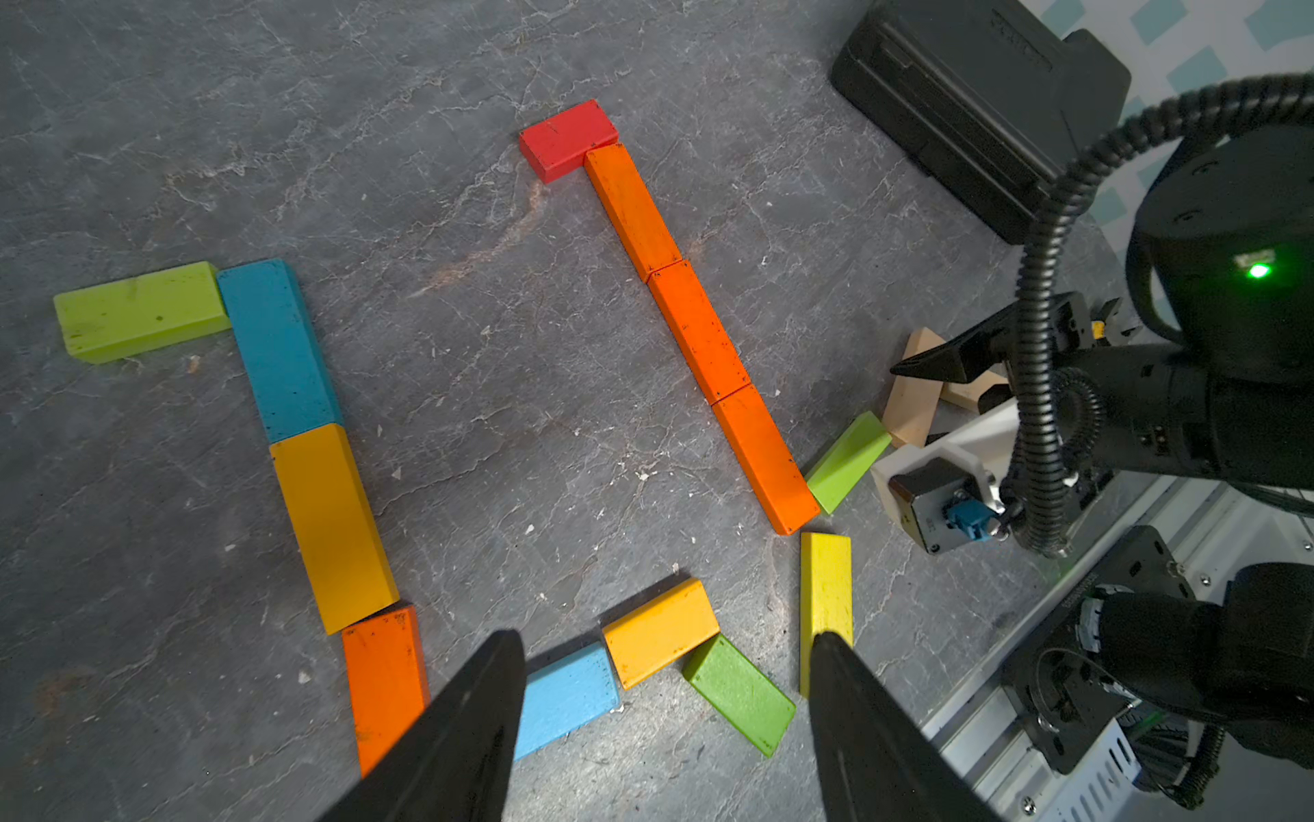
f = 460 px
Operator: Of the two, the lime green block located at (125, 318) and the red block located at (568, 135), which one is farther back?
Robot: The red block lies farther out.
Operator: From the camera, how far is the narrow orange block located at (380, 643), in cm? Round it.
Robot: Roughly 22 centimetres from the viewpoint.
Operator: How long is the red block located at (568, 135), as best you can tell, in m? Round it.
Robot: I'd say 0.06 metres.
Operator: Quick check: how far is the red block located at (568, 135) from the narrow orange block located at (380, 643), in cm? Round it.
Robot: approx 29 centimetres
